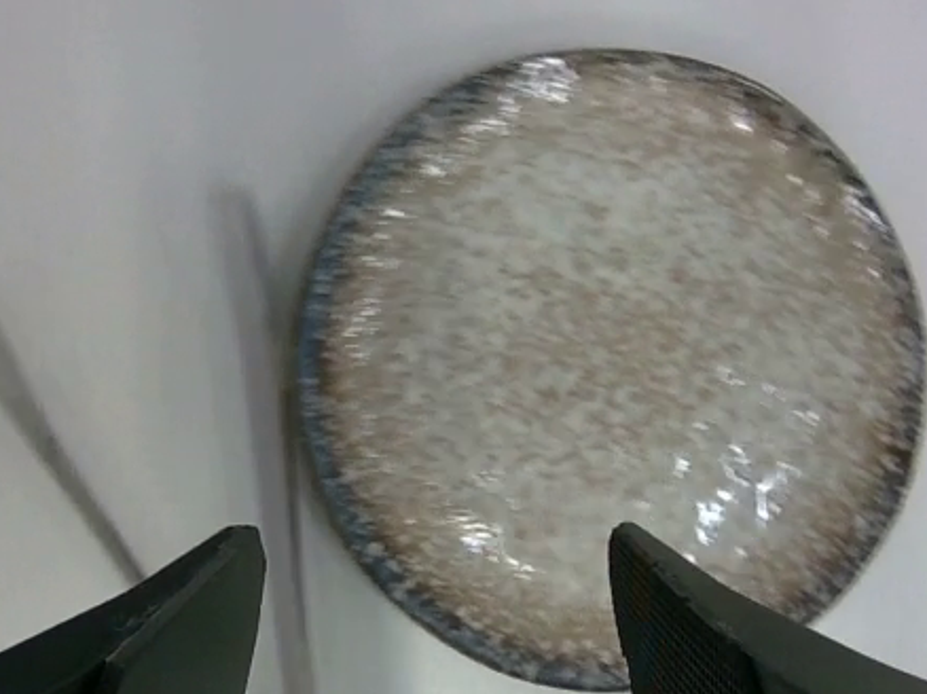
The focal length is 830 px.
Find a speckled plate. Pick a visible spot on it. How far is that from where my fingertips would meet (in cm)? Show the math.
Where the fingertips would meet: pixel (428, 544), depth ≈ 14.9 cm
Speckled plate: pixel (612, 293), depth ≈ 36.5 cm
Ahead = object depth - fingertip depth = 36.5 - 14.9 = 21.6 cm
Right of the fingertips ≈ 8.2 cm
Down from the fingertips ≈ -8.3 cm
Straight-line distance = √(ahead² + right² + down²) = √(21.6² + 8.2² + (-8.3)²) = 24.5 cm
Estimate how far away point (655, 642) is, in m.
0.117
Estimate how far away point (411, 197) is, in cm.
35.3
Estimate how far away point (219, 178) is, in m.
0.360
